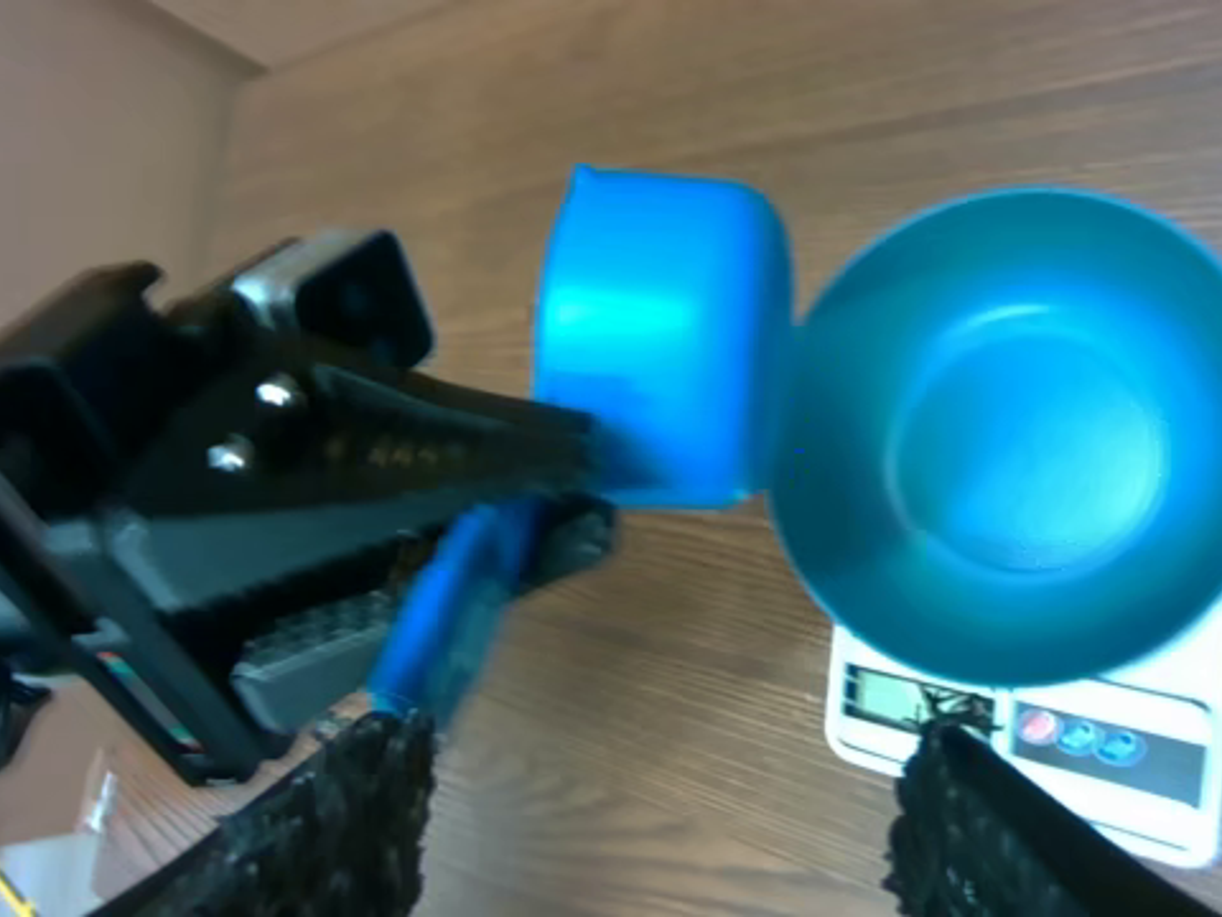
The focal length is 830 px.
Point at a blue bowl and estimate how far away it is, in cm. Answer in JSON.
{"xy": [1034, 454], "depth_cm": 32.8}
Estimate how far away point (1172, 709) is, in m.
0.304
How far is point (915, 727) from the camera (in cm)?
35.8
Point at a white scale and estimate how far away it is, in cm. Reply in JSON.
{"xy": [1121, 739], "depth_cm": 31.4}
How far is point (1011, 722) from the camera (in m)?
0.336
